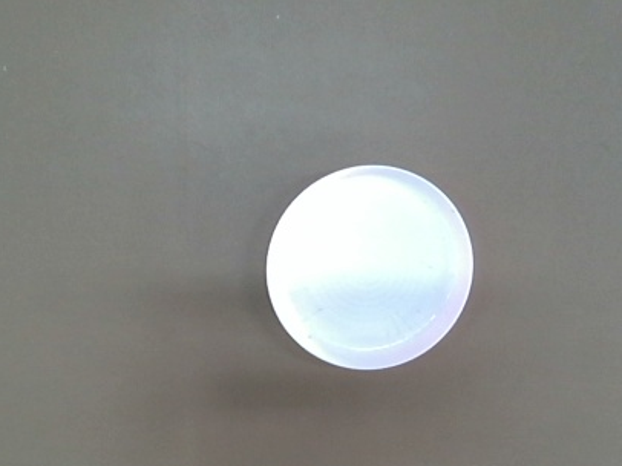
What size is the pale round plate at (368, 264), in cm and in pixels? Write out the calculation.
Actual size ≈ 18.4 cm
Opposite edges: (267, 267), (472, 267)
Size in pixels = 472 − 267 = 205 px
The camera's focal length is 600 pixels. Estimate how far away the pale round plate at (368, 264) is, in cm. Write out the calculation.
Depth = focal length × actual size / size in pixels = 600 × 18.4 / 205 = 53.9 cm
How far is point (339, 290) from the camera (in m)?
0.553
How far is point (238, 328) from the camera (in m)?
0.565
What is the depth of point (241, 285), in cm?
55.6
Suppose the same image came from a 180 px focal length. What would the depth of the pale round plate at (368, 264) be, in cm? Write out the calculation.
Depth = focal length × actual size / size in pixels = 180 × 18.4 / 205 = 16.2 cm
